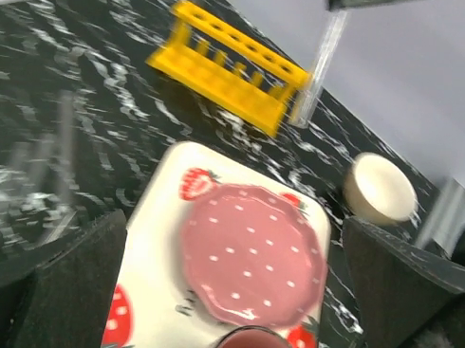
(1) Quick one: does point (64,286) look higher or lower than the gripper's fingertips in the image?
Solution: In the image, point (64,286) appears lower than the gripper's fingertips.
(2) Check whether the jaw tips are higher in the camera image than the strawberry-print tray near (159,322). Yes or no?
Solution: Yes.
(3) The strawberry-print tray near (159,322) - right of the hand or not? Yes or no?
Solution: no
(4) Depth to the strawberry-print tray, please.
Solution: Roughly 39.1cm from the viewpoint.
